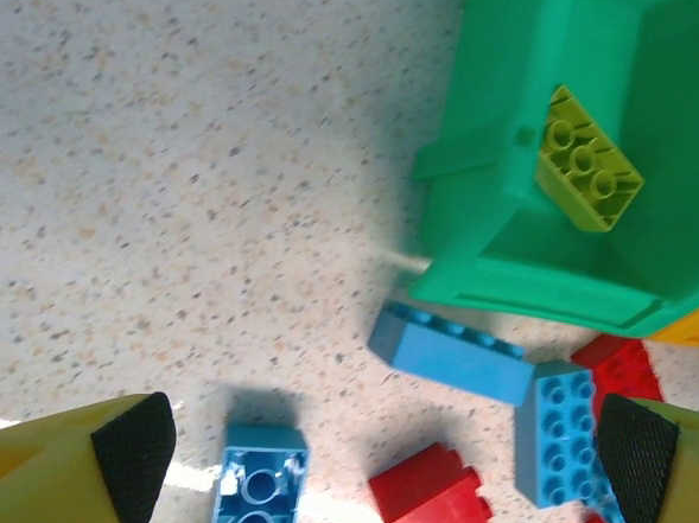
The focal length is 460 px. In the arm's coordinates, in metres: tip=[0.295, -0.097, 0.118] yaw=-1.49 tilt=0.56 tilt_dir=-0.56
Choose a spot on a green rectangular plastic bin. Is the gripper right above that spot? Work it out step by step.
Green rectangular plastic bin: at (499, 204)
Going straight down, the gripper lands at: (297, 325)
Offset right in the image ≈ 0.051 m
Offset up in the image ≈ 0.047 m
Image right, in the arm's axes = (cos(yaw), sin(yaw)) = (cos(-1.49), sin(-1.49)) = (0.081, -0.997)
Image up, in the arm's axes = (-sin(yaw), cos(yaw)) = (0.997, 0.081)
Move = offset right × image right + offset up × image up = 0.051 × (0.081, -0.997) + 0.047 × (0.997, 0.081) = (0.051, -0.047) m
Target = tip + move = (0.295, -0.097) + (0.051, -0.047) = (0.346, -0.144) m
Distance to move = √(0.051² + (-0.047)²) = 0.069 m
Lined up (within 0.02 m)? 0.069 ≥ 0.02, so no
